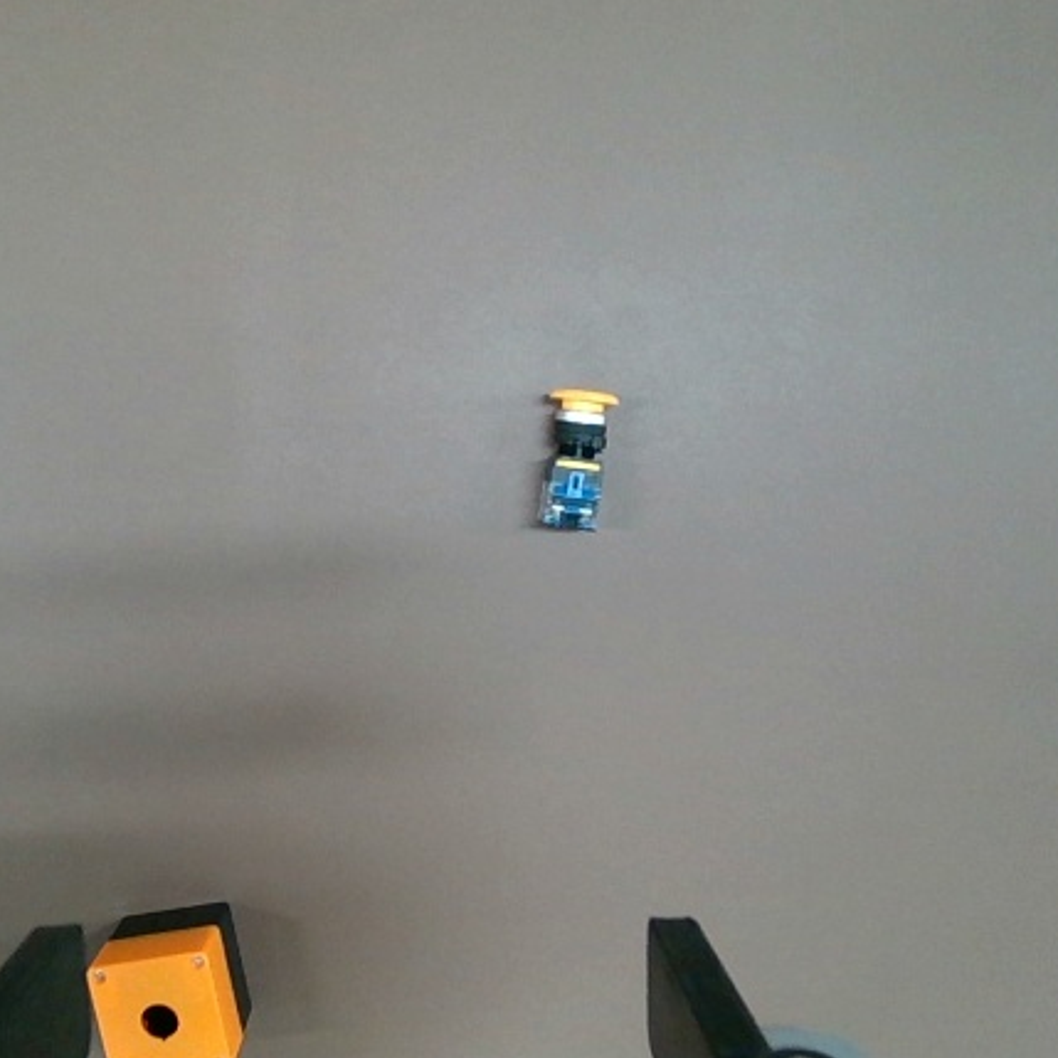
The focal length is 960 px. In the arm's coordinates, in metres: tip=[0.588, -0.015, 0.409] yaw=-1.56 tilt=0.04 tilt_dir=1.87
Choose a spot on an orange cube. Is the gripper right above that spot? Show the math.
Orange cube: pixel (164, 997)
Going straight down, the gripper lands at: (429, 603)
Offset right in the image: about -0.154 m
Offset up in the image: about -0.218 m
Image right, in the arm's axes = (cos(yaw), sin(yaw)) = (cos(-1.56), sin(-1.56)) = (0.011, -1.000)
Image up, in the arm's axes = (-sin(yaw), cos(yaw)) = (1.000, 0.011)
Move = offset right * image right + offset up * image up = -0.154 * (0.011, -1.000) + (-0.218) * (1.000, 0.011) = (-0.220, 0.152) m
New position = tip + move = (0.588, -0.015) + (-0.220, 0.152) = (0.368, 0.137) m
Length of the move = sqrt((-0.220)^2 + 0.152^2) = 0.267 m
Lined up (within 0.02 m)? 0.267 >= 0.02, so no
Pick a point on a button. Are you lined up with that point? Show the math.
Button: pixel (578, 462)
Going straight down, the gripper lands at: (429, 603)
Offset right in the image: about 0.084 m
Offset up in the image: about 0.083 m
Image right, in the arm's axes = (cos(yaw), sin(yaw)) = (cos(-1.56), sin(-1.56)) = (0.011, -1.000)
Image up, in the arm's axes = (-sin(yaw), cos(yaw)) = (1.000, 0.011)
Move = offset right * image right + offset up * image up = 0.084 * (0.011, -1.000) + 0.083 * (1.000, 0.011) = (0.084, -0.083) m
New position = tip + move = (0.588, -0.015) + (0.084, -0.083) = (0.672, -0.098) m
Length of the move = sqrt(0.084^2 + (-0.083)^2) = 0.118 m
Lined up (within 0.02 m)? 0.118 >= 0.02, so no
